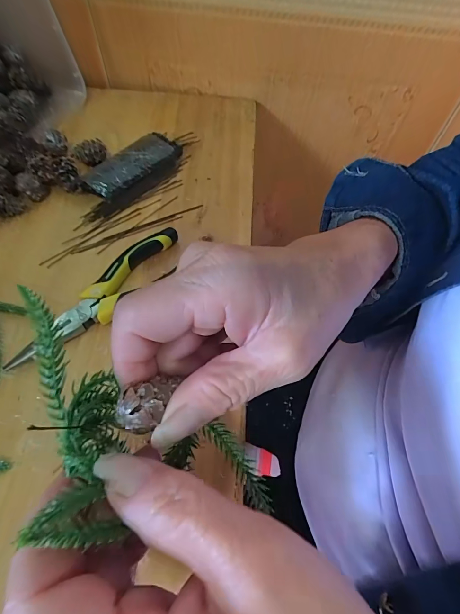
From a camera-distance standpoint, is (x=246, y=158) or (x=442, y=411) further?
(x=246, y=158)

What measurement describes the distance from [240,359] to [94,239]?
0.221 meters

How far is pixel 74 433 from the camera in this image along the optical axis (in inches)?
4.63

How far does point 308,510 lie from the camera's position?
266mm

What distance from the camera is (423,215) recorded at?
0.684 ft

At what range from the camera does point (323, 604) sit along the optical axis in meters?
0.093

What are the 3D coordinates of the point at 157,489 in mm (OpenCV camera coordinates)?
(-23, 58, 102)

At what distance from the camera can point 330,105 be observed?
0.417m

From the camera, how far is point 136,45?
1.280ft

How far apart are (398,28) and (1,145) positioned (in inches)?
17.04

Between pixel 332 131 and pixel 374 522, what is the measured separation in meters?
0.454

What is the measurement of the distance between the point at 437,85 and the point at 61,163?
1.438 feet

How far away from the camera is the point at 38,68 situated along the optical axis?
0.377 m

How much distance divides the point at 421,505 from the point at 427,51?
0.452 metres

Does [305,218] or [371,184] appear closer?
[371,184]

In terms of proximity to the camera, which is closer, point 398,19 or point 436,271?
point 436,271

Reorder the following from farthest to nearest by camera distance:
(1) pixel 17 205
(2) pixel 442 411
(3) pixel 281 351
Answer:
1. (1) pixel 17 205
2. (2) pixel 442 411
3. (3) pixel 281 351

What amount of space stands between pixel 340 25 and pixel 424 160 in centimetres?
21.0

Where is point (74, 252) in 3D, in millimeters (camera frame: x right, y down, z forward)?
(-138, -48, 283)

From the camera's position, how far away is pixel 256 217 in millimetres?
607

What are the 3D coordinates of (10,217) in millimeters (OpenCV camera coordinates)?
(-204, -83, 298)

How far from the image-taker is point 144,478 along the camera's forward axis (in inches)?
4.17

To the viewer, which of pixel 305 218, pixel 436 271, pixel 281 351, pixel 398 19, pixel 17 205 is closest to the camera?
pixel 281 351
